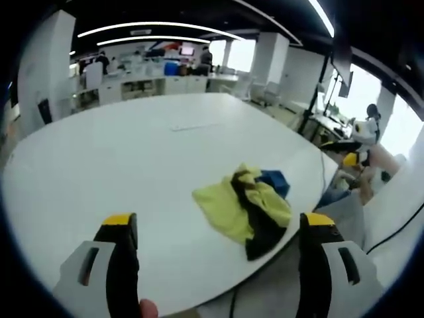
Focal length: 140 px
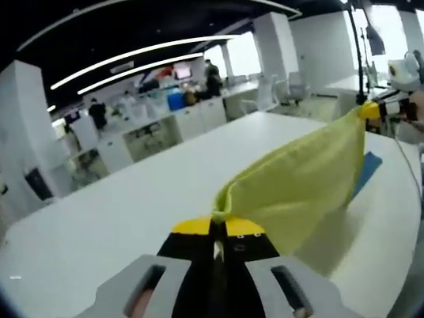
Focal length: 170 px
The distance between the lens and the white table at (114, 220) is 0.51 metres.
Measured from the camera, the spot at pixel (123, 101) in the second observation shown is 5.01 metres away.
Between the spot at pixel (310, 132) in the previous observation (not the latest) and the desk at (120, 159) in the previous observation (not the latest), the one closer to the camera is the desk at (120, 159) in the previous observation (not the latest).
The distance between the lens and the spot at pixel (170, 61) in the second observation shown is 5.81 metres.
